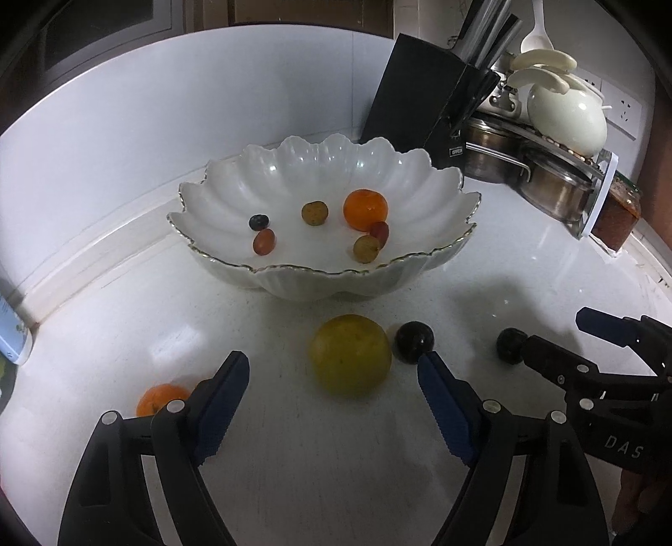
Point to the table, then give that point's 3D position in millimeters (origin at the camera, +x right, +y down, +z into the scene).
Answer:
(483, 269), at (152, -16, 231)

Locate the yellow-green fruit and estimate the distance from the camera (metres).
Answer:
(351, 355), 0.130 metres

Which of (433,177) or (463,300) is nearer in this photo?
(463,300)

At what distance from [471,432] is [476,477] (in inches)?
0.76

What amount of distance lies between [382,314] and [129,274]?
27.9 centimetres

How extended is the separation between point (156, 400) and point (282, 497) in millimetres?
88

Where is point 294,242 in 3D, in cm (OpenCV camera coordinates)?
(-3.8, -4.1, 24.5)

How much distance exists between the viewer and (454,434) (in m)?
0.070

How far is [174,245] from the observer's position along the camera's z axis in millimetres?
265

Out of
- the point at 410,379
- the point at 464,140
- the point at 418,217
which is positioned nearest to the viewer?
the point at 410,379

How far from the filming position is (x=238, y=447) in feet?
0.412

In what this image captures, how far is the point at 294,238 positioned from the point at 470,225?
6.34 inches

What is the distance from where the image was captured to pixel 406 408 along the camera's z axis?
0.471ft

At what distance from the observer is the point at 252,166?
29.0 centimetres

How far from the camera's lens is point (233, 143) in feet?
0.938

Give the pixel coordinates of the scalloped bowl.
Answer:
[235,261]

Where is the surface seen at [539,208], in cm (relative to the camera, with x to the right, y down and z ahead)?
(37.0, -13.7, 34.0)

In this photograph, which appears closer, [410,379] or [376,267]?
[376,267]

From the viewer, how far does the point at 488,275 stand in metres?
0.224

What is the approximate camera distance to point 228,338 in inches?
7.09
